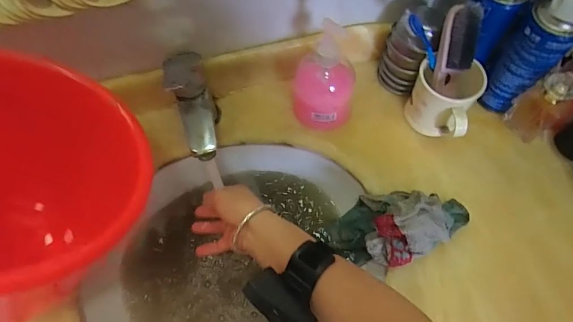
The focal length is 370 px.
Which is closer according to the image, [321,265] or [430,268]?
[321,265]

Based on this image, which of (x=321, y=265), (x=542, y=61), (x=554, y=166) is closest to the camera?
(x=321, y=265)

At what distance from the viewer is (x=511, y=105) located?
514 millimetres

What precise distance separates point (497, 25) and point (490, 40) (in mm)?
21

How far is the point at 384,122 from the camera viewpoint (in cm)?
54.8

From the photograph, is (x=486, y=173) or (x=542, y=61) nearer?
(x=542, y=61)

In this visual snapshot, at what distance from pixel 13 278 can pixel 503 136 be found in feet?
1.918

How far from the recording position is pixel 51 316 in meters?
0.436

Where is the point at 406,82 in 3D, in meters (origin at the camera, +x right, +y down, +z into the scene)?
(0.180, -0.118, 0.551)

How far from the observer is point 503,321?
0.435 m

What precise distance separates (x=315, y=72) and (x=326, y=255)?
24.1 cm

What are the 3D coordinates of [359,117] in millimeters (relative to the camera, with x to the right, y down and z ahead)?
(110, -66, 555)

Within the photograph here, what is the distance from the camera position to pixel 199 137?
455 mm

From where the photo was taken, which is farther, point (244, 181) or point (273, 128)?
point (244, 181)

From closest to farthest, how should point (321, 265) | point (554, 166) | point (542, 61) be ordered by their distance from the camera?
point (321, 265) < point (542, 61) < point (554, 166)

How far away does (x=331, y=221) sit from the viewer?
0.581m

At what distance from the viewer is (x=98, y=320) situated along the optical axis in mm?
494

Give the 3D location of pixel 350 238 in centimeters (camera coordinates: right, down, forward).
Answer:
(9.4, 11.5, 54.1)

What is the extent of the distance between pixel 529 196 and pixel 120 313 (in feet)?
1.891

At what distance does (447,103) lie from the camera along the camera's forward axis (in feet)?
1.535

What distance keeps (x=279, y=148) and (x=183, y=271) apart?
242 millimetres

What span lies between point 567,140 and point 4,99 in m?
0.680

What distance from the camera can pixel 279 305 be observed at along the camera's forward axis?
0.341 meters
